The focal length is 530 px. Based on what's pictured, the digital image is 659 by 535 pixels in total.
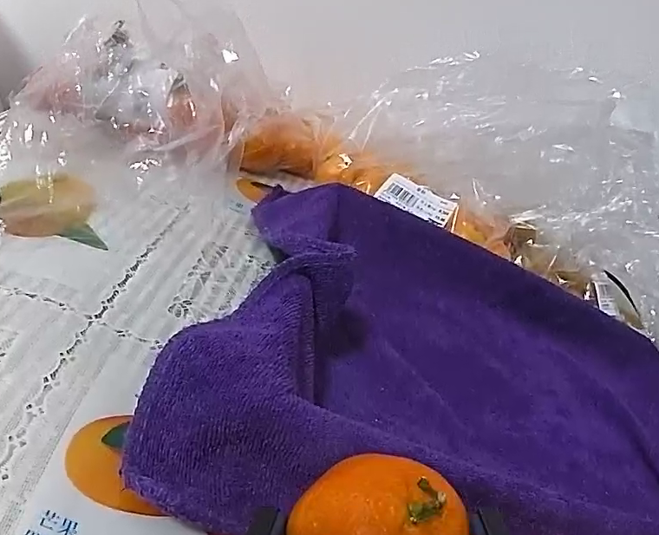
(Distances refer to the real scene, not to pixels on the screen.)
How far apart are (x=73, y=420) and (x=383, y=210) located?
0.737ft

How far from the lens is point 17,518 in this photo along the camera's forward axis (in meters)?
0.117

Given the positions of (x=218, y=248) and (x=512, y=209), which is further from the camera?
(x=512, y=209)

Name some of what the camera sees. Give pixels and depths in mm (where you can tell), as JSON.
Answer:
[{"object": "towel crumpled clear plastic bags", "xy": [559, 157]}, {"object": "purple towel", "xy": [455, 374], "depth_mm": 260}]

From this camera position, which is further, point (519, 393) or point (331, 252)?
point (519, 393)

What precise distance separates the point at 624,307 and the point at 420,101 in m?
0.234

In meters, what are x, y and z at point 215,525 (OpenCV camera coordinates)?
(-0.034, 0.072, 0.137)

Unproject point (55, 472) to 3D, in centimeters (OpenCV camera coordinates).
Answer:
(-8.3, 5.6, 13.5)

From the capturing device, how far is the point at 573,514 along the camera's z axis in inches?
6.10

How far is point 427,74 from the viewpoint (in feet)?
1.375

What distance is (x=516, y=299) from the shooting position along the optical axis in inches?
13.38

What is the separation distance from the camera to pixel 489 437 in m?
0.225

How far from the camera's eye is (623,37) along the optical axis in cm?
43.0

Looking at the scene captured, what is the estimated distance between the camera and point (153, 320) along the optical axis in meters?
0.213

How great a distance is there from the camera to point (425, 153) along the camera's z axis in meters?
0.423

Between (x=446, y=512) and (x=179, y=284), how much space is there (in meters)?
0.176

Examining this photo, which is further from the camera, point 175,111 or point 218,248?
point 175,111

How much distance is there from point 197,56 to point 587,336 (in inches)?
12.94
